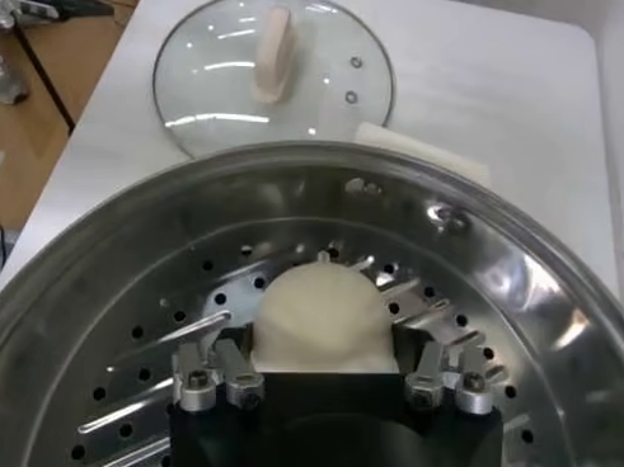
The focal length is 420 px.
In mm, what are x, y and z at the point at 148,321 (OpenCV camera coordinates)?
(-93, 50, 235)

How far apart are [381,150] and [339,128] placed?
0.273 m

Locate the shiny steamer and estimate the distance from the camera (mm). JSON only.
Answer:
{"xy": [526, 286], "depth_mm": 212}

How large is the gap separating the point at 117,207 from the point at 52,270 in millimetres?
38

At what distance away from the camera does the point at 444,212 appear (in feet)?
0.714

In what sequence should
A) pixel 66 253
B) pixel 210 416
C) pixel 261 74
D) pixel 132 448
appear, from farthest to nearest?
pixel 261 74
pixel 132 448
pixel 66 253
pixel 210 416

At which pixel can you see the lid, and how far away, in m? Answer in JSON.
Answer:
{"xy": [225, 80], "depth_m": 0.496}

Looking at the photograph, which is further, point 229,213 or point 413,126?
point 413,126

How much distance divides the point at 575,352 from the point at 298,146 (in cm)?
16.7

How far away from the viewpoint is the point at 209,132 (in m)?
0.467

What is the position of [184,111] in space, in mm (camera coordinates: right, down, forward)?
(-145, -139, 476)

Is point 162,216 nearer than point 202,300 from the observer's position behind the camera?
Yes

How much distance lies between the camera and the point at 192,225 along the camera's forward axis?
0.774ft

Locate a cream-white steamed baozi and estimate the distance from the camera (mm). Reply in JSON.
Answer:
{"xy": [318, 305], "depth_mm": 236}

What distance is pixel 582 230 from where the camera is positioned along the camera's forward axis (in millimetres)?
471

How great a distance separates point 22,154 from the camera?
1303 mm

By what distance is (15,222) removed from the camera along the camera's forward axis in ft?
3.977

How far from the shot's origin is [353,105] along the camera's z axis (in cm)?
49.2

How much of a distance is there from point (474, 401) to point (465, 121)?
43.1cm

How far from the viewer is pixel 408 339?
211 millimetres
